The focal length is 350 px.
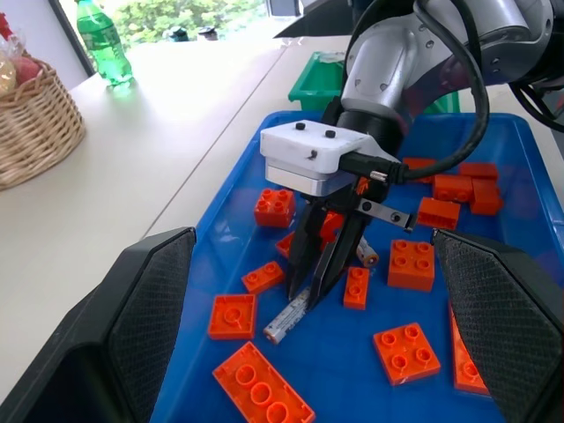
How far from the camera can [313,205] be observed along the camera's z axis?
250 millimetres

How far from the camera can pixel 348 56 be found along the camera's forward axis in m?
0.229

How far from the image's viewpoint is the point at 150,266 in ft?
0.235

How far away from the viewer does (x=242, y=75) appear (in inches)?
23.94

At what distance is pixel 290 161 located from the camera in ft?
0.568

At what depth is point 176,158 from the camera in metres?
0.433

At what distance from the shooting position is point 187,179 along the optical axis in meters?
0.396

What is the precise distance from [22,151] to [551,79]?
0.533 meters

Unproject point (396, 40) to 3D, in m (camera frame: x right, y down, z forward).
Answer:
(0.068, -0.102, 0.197)

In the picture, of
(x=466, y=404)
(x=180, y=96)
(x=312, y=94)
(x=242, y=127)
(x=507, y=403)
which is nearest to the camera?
(x=507, y=403)

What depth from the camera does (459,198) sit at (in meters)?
0.290

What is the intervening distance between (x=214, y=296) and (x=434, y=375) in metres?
0.151

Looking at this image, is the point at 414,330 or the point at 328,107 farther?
the point at 328,107

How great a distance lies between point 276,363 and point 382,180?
0.439 feet

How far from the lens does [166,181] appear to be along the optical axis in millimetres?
399

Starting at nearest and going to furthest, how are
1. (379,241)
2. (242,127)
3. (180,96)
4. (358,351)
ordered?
(358,351) → (379,241) → (242,127) → (180,96)

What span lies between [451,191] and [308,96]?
0.161 m

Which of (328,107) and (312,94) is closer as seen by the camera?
(328,107)

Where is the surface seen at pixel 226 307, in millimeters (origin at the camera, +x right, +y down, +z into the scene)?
(-37, 65, 245)

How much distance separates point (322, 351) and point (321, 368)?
0.011 m

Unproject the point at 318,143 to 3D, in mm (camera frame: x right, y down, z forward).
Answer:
(19, -35, 166)

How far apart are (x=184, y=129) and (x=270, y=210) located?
25.6 cm

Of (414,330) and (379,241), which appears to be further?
(379,241)
